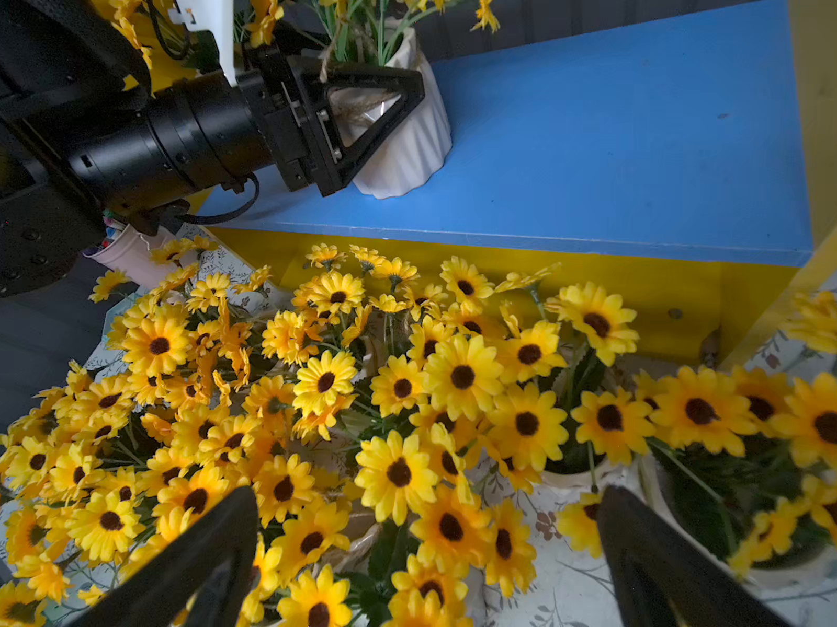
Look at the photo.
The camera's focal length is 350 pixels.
Prompt: Sweeping sideways from the photo's centre, which direction gets you to the edge without ever passing the sunflower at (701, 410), left or right?
Response: Left.

Prompt: Ignoring the half of the frame that the part of the blue board at (628, 136) is missing from, which half remains to look at, right or left?
Response: Right.

Prompt: Sorting the image centre and the sunflower by x ascending, which comes first, the object or the centre?
Response: The centre.

